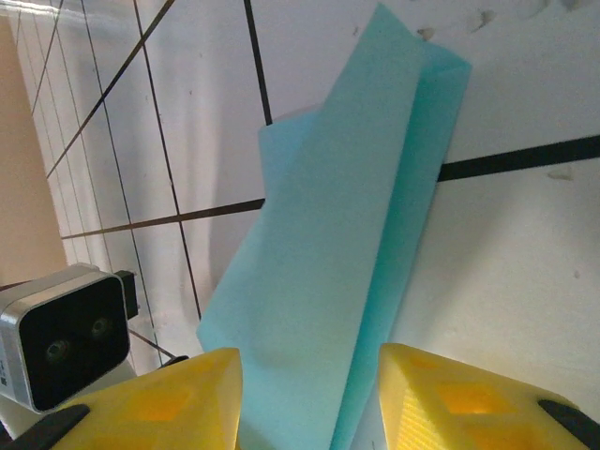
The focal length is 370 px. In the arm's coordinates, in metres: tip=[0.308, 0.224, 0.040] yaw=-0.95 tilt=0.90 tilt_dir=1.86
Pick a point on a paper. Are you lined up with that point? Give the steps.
Paper: at (347, 244)
Spot straight below the gripper: (368, 335)
Offset right in the picture ≈ -0.006 m
Offset up in the picture ≈ 0.026 m
Picture right, in the arm's axes = (cos(yaw), sin(yaw)) = (cos(-0.95), sin(-0.95)) = (0.582, -0.813)
Picture up, in the arm's axes = (-sin(yaw), cos(yaw)) = (0.813, 0.582)
Move = offset right * picture right + offset up * picture up = -0.006 * (0.582, -0.813) + 0.026 * (0.813, 0.582) = (0.018, 0.020) m
Goal = tip + move = (0.308, 0.224) + (0.018, 0.020) = (0.326, 0.244) m
Length of the move = sqrt(0.018^2 + 0.020^2) = 0.027 m
Lined up (within 0.02 m)? 0.027 >= 0.02, so no
